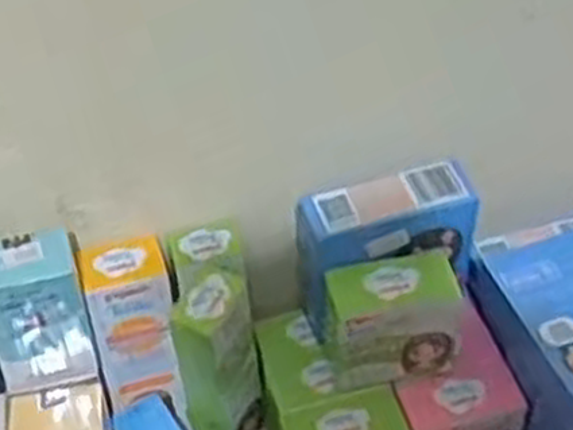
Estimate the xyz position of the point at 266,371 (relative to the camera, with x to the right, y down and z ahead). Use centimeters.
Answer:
(-1.1, 8.3, 55.6)

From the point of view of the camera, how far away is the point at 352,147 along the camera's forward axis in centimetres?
61.8

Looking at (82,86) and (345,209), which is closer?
(345,209)

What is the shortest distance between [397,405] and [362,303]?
2.52 inches

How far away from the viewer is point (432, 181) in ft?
1.711

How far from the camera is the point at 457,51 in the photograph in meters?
0.638

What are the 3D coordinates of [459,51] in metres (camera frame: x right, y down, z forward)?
(0.105, -0.100, 0.638)

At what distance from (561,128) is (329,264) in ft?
0.696

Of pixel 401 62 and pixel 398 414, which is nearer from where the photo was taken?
pixel 398 414

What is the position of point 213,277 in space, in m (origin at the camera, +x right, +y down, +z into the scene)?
(-0.035, 0.030, 0.502)

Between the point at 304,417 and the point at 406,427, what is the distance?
5.1 centimetres

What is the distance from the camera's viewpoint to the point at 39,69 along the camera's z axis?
1.913 feet

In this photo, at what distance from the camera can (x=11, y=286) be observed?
0.467 meters

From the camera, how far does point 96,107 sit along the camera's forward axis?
589 millimetres

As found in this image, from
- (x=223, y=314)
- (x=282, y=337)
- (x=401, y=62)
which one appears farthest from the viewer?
(x=401, y=62)

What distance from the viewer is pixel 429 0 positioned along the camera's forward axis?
630 mm

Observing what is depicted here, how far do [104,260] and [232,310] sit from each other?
0.071 m

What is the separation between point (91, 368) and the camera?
20.58 inches

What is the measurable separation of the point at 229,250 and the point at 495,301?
0.442 ft

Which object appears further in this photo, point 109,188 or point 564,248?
point 109,188

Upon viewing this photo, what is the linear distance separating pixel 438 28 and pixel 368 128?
0.246ft

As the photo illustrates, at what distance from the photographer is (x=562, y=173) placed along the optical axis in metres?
0.642

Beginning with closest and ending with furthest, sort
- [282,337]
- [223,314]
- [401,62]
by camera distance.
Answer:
1. [223,314]
2. [282,337]
3. [401,62]
